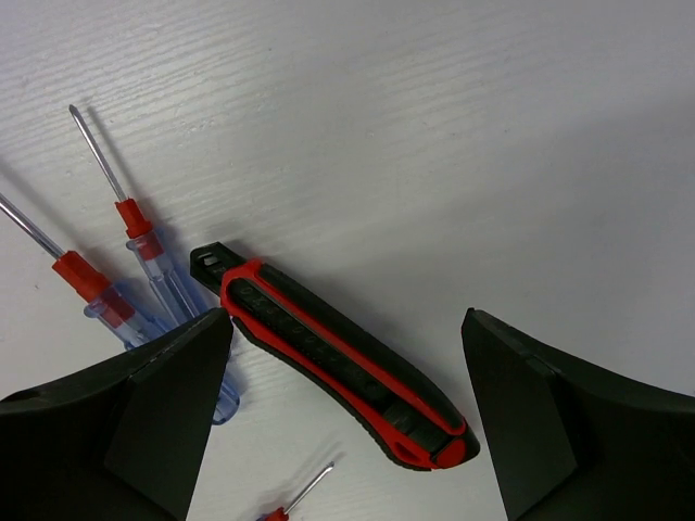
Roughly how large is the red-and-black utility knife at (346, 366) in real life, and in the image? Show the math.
Physical size ≈ 15.6 cm
Edge pixels: (204, 247), (461, 462)
Size in the image = sqrt((461 - 204)^2 + (462 - 247)^2) = 335 px
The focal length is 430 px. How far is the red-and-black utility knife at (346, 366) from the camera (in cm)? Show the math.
Depth = focal length * physical size / size in the image = 430 * 15.6 / 335 = 20.0 cm
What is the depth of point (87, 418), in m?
0.070
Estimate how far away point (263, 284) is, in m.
0.178
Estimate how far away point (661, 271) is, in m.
0.188
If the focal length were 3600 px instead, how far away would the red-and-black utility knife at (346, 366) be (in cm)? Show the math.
Depth = focal length * physical size / size in the image = 3600 * 15.6 / 335 = 167.6 cm
